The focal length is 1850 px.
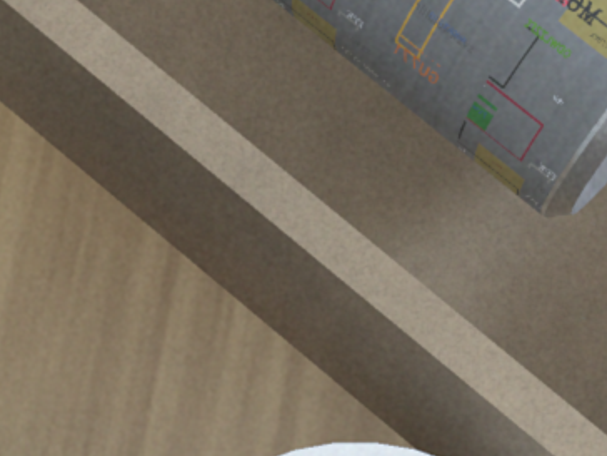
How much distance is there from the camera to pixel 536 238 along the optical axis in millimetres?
444

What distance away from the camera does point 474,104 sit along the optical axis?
14.70 inches

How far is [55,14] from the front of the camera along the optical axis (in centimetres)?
37.8

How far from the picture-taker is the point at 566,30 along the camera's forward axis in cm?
35.8

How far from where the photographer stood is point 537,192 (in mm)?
379
